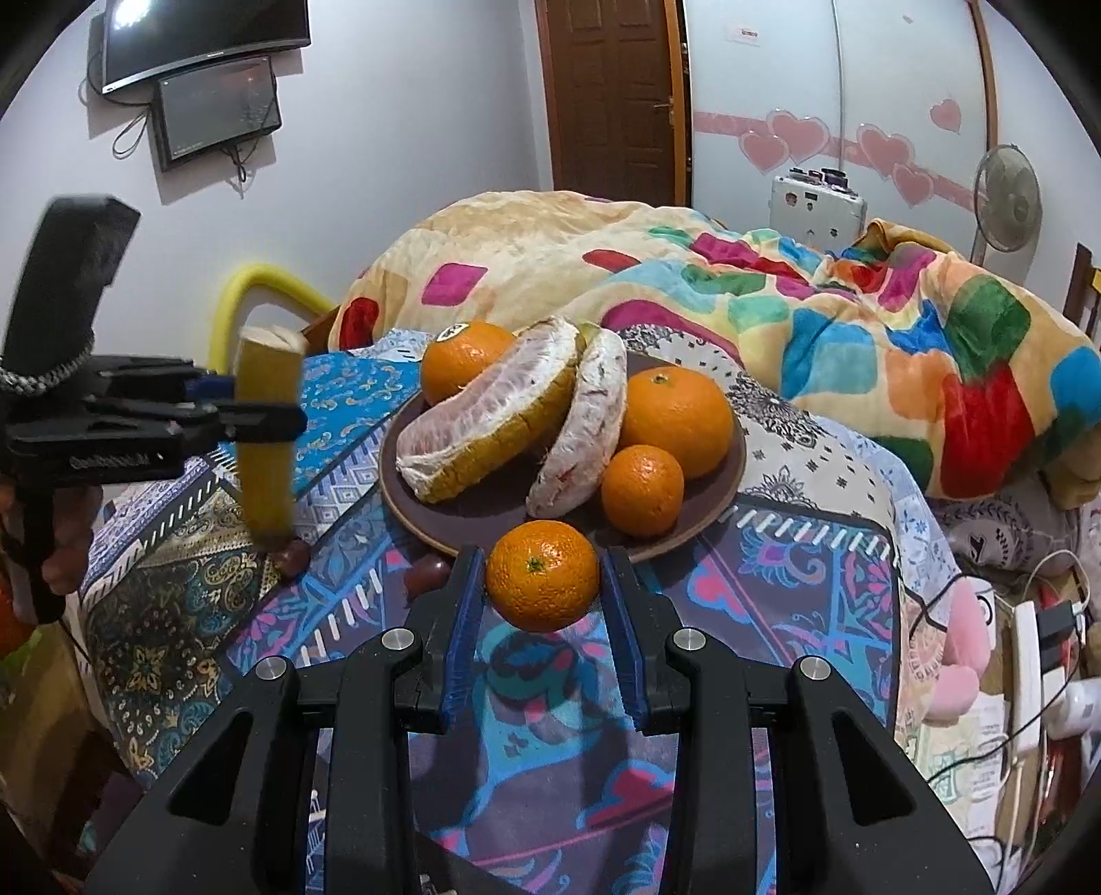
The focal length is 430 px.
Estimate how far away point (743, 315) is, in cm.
43.5
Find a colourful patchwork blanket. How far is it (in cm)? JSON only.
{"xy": [896, 340], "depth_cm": 37.6}
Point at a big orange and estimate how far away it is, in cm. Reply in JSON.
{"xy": [541, 570], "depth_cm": 11.2}
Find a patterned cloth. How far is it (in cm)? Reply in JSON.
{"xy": [544, 790], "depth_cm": 10.8}
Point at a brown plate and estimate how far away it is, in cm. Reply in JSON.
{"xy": [487, 511], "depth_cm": 20.0}
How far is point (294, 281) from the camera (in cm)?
112.8
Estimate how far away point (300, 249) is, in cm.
113.4
